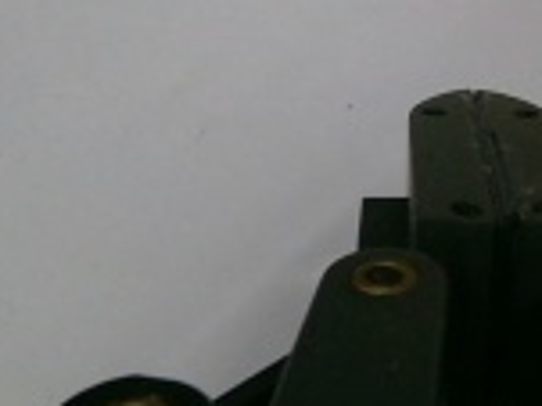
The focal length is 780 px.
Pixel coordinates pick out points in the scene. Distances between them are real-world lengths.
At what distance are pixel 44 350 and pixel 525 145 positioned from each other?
3.84 inches

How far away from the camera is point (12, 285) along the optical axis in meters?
0.158

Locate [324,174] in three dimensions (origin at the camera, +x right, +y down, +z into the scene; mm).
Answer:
(11, -6, 153)

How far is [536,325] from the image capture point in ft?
0.258

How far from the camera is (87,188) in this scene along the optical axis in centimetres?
16.5

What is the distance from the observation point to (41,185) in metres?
0.168

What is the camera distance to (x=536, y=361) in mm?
80

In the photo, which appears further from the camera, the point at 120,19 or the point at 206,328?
the point at 120,19

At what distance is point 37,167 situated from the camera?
17.0 cm

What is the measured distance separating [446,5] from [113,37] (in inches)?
2.95

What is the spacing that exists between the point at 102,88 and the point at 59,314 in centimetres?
5.1

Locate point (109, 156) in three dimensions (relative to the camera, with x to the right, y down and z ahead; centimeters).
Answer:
(-3.2, -1.0, 16.7)

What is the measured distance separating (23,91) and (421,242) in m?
0.125

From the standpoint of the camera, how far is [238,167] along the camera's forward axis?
0.158 metres

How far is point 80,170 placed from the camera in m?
0.167

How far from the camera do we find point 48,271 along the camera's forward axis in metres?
0.158

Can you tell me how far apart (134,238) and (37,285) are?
1.9 cm

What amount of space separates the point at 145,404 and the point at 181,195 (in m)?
0.096

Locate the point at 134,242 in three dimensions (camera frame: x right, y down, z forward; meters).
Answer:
(-0.025, 0.007, 0.156)
